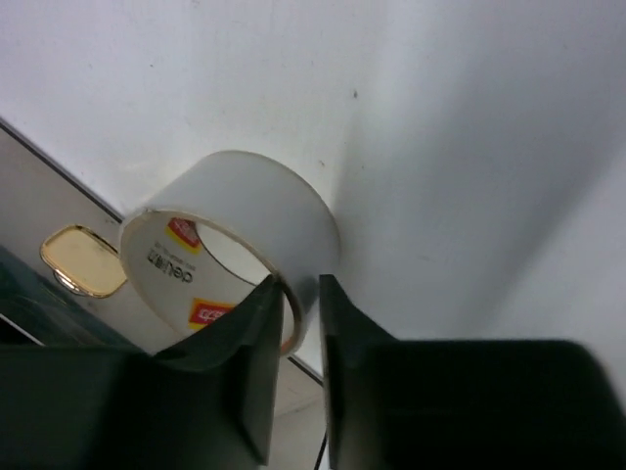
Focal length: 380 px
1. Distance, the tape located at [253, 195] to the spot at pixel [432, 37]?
7.5cm
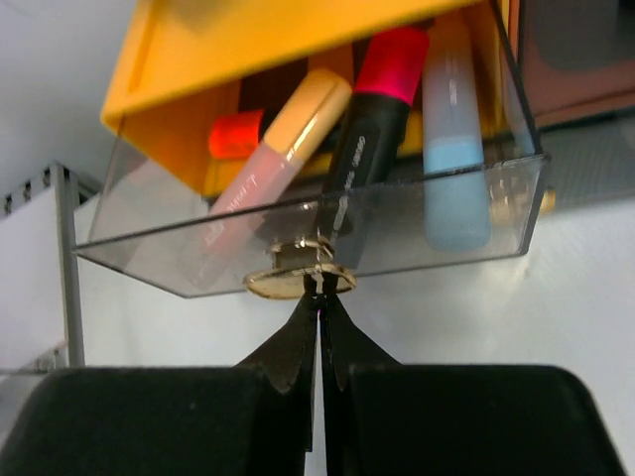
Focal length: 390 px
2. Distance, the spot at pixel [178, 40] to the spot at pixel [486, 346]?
22.0cm
